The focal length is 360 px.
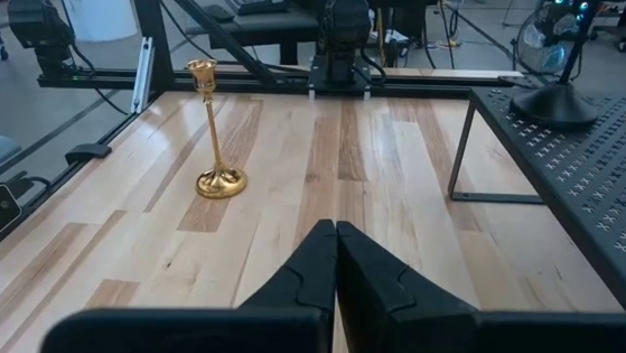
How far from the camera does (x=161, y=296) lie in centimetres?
32.3

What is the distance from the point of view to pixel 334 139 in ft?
1.848

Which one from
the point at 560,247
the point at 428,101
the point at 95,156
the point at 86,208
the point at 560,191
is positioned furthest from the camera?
the point at 428,101

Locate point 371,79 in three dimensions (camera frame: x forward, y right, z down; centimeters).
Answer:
(72.9, 11.5, -19.4)

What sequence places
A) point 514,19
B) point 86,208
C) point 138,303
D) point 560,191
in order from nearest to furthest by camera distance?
point 560,191 → point 138,303 → point 86,208 → point 514,19

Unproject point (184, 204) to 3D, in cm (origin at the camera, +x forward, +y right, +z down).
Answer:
(42.8, -15.4, 3.3)

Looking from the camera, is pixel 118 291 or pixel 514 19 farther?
pixel 514 19

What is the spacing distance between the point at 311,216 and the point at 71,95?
264.3 cm

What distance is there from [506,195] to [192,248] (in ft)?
1.231

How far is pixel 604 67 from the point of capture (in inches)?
126.18

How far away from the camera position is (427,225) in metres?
0.408

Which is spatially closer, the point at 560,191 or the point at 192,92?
the point at 560,191

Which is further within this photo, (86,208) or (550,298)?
(86,208)

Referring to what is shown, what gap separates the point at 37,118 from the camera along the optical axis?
212.4 centimetres

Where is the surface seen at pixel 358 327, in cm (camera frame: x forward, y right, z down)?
(7.6, 0.9, 3.2)

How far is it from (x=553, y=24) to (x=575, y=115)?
344.0cm

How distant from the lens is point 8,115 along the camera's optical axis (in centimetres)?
214.7

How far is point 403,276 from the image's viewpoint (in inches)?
2.77

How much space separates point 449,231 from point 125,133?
0.495 m

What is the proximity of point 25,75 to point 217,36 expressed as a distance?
2.952m

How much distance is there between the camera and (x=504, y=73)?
0.785 meters

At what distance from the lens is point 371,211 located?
42.6cm

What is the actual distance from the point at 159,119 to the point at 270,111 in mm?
191
